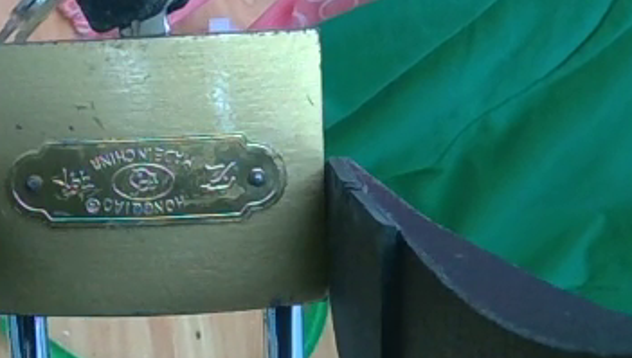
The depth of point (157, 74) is 133 millimeters.
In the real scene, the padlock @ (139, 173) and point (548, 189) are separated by 386 millimeters, point to point.
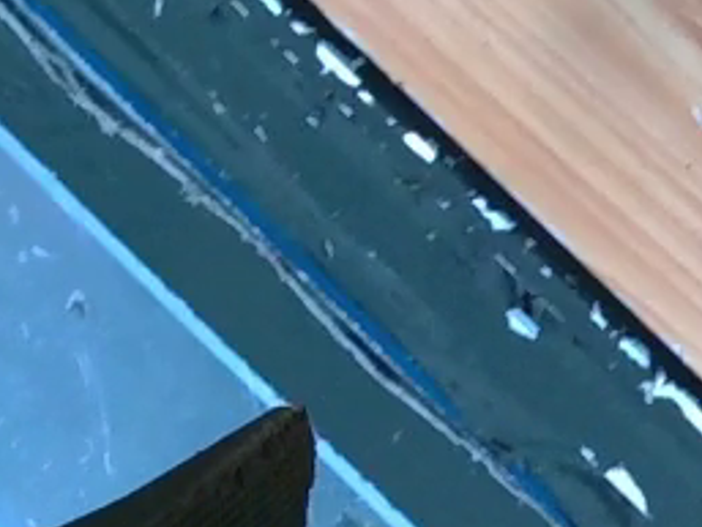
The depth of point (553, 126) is 205 millimeters.
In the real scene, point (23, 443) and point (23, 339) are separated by 82 millimeters, point to point.
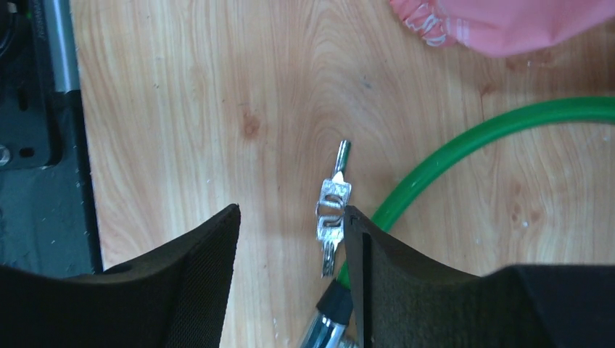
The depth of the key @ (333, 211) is 192 millimeters.
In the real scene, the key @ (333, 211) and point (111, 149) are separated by 155 millimeters, point to point.
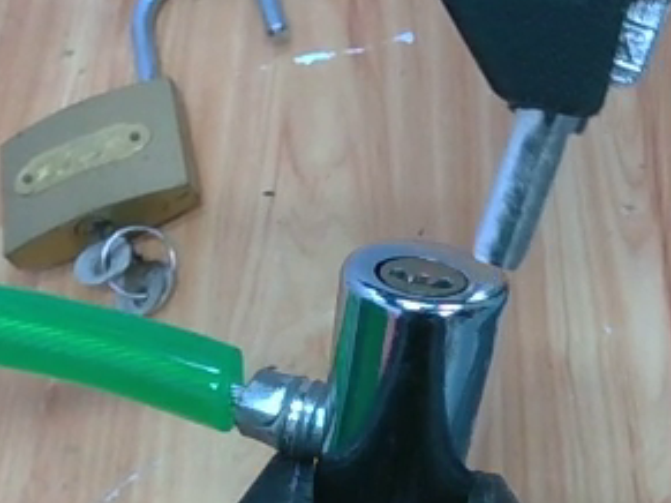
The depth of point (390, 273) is 121 millimeters.
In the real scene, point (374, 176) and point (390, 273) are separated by 201 millimeters, point to point.
